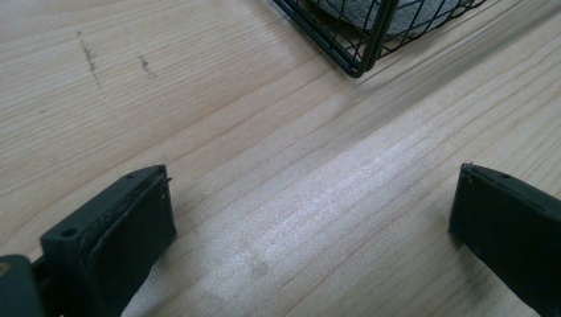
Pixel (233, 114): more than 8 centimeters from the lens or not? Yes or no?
yes
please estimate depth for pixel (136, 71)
12.9 centimeters
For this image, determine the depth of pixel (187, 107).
12.0 centimeters
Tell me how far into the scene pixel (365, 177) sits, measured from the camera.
10.5 centimeters
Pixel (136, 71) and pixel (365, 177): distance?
10.9 centimeters
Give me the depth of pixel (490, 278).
8.9 centimeters
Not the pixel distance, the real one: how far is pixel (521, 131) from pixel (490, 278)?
6.2 centimeters
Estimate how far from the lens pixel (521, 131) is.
11.3 centimeters
